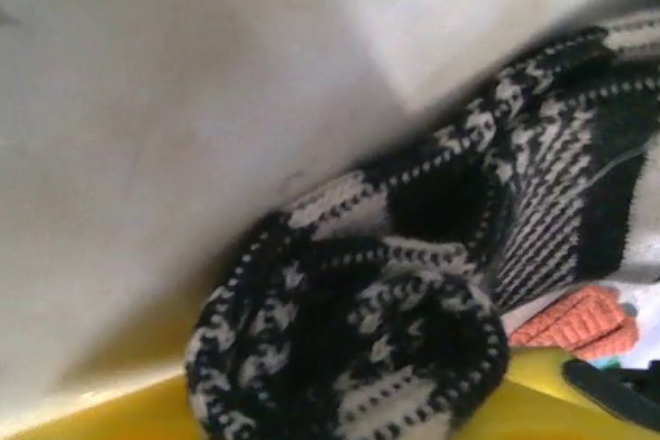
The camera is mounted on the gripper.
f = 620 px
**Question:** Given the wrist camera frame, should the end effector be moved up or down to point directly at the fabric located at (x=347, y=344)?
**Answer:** Up.

